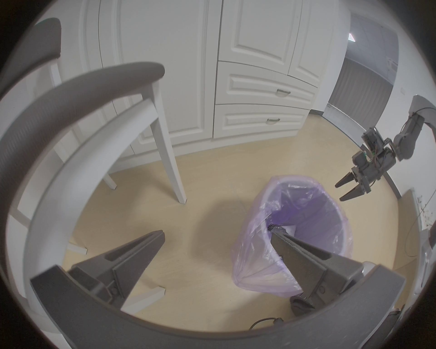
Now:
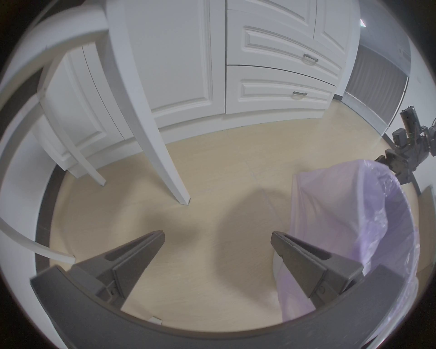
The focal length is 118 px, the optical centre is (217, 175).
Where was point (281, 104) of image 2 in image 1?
[257, 129]
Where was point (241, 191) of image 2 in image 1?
[222, 195]
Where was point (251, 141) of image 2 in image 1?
[231, 159]
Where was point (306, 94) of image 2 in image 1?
[279, 119]
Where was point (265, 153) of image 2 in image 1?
[241, 168]
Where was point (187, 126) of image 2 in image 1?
[184, 146]
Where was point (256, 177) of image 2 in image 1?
[233, 186]
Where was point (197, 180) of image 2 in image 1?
[191, 187]
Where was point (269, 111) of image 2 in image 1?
[248, 135]
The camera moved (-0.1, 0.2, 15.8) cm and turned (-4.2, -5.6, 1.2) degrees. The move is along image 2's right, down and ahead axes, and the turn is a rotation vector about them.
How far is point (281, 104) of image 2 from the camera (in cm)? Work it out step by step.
In image 1: (257, 129)
Lens distortion: too large to triangulate
Depth by eye ~ 46.5 cm
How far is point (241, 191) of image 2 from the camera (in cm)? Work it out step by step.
In image 1: (222, 195)
Lens distortion: small
Corrected for the turn = (222, 195) rotated by (4.2, 5.6, -1.2) degrees = (234, 186)
Parallax in x = 234 - 241 = -7 px, too small to triangulate
Depth by eye ~ 33.5 cm
